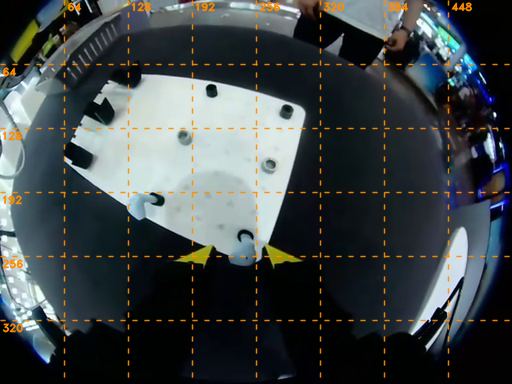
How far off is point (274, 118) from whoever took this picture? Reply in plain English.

The camera is 15.6 centimetres from point (274, 118).

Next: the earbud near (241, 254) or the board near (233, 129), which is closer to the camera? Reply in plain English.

The nearer one is the earbud.

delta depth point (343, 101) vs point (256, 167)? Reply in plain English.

About 3.1 centimetres further away.

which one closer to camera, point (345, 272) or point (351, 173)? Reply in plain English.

point (345, 272)

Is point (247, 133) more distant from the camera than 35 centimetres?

no

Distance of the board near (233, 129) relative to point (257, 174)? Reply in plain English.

4.9 centimetres or so.

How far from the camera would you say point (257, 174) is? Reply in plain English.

14.4 centimetres from the camera.

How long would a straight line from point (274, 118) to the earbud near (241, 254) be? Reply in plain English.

About 12.7 centimetres.

